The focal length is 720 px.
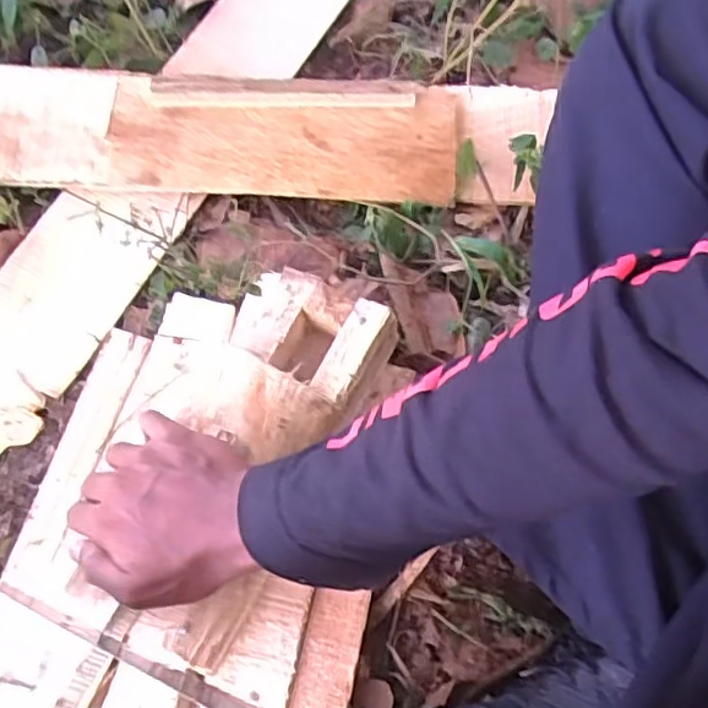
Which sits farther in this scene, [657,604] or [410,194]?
[410,194]

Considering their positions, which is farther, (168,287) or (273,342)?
(168,287)

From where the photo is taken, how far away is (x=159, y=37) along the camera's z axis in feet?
2.290

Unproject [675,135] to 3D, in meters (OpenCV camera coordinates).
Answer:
(0.175, -0.119, 0.392)

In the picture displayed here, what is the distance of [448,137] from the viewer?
2.093 ft

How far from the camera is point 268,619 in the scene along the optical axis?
47.6 cm

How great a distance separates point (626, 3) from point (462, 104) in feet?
0.796

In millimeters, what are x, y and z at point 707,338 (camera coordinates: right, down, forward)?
(120, -5, 244)

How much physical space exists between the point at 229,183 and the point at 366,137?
127mm

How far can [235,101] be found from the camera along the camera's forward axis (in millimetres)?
635

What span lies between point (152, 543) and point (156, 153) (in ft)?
1.216

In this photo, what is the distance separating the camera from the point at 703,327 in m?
0.245

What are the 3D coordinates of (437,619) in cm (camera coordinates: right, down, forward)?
(5.9, 18.7, 50.9)

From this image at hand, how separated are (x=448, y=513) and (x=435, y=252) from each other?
32.3 cm

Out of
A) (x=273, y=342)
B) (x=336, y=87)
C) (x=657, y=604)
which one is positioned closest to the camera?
(x=657, y=604)

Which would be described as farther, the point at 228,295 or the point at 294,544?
the point at 228,295

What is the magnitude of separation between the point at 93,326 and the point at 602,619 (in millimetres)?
434

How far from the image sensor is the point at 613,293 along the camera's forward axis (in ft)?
0.878

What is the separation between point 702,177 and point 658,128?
3.6 cm

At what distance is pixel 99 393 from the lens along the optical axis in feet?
1.831

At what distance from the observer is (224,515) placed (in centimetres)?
39.0

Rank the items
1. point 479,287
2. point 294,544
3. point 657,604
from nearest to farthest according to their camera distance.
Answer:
point 294,544
point 657,604
point 479,287

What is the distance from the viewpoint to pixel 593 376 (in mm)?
268
